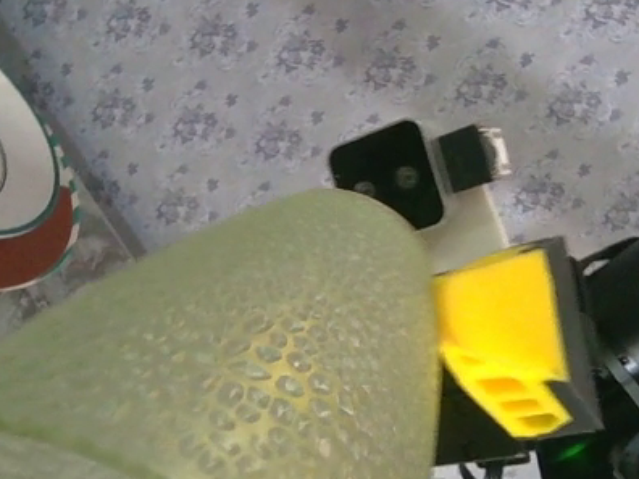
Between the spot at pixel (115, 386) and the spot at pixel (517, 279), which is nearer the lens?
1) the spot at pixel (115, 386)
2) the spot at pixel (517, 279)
1
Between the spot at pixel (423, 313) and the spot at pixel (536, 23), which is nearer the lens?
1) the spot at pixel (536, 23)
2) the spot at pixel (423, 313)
2
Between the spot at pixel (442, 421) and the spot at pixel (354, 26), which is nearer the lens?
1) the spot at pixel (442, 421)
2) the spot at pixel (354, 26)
1
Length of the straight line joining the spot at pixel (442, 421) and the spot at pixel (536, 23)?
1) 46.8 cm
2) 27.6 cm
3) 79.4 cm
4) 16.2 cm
1
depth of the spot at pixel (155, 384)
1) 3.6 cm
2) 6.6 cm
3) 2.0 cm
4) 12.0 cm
2
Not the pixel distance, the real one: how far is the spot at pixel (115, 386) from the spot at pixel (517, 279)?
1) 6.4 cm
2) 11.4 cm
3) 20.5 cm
2
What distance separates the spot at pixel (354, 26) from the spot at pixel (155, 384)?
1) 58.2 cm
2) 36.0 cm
1
